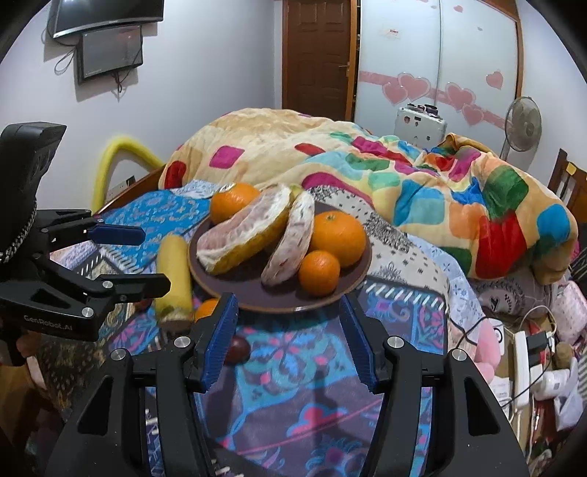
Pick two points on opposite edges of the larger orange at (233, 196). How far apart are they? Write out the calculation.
True size ≈ 5.6 cm
Endpoints: (209, 214), (250, 184)
Size in the image = √((250 - 209)² + (214 - 184)²) = 51 px
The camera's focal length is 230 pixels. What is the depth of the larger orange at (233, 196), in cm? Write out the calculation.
Depth = focal length × true size / size in the image = 230 × 5.6 / 51 = 25.3 cm
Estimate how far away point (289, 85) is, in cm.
219.1
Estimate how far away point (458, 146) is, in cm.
68.1
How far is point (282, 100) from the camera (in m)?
2.346
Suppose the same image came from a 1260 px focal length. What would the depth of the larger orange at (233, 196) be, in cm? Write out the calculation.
Depth = focal length × true size / size in the image = 1260 × 5.6 / 51 = 138.4 cm
